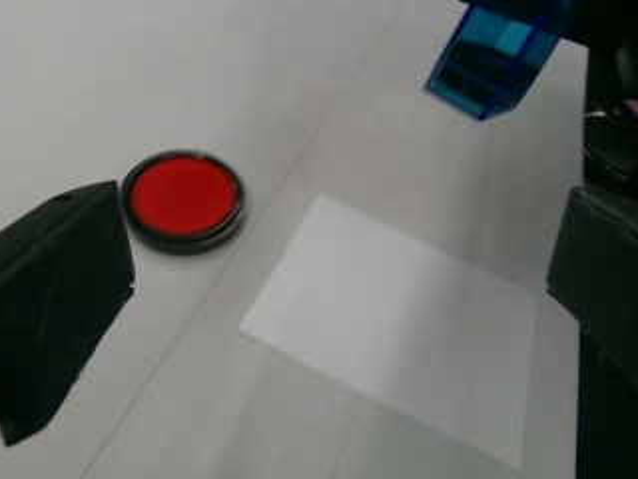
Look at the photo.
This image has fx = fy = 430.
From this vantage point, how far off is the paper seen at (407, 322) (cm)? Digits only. 24
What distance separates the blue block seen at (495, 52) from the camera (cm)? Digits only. 15
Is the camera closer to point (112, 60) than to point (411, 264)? no
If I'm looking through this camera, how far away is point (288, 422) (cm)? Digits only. 20
